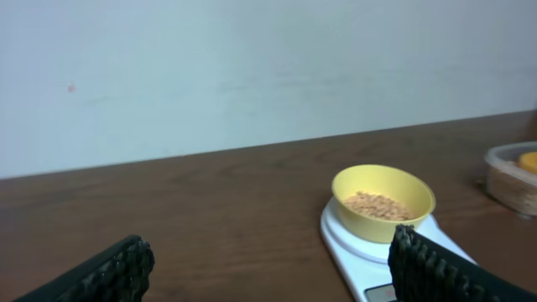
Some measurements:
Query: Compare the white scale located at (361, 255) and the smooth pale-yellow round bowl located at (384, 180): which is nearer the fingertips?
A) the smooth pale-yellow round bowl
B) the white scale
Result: B)
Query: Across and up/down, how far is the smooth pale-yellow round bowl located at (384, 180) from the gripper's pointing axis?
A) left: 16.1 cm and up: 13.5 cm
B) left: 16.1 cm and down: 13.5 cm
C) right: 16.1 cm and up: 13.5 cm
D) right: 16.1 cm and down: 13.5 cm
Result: D)
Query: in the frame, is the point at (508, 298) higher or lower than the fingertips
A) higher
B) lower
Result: B)
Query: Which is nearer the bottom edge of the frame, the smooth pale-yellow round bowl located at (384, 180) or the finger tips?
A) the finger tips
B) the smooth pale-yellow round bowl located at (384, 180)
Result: A)
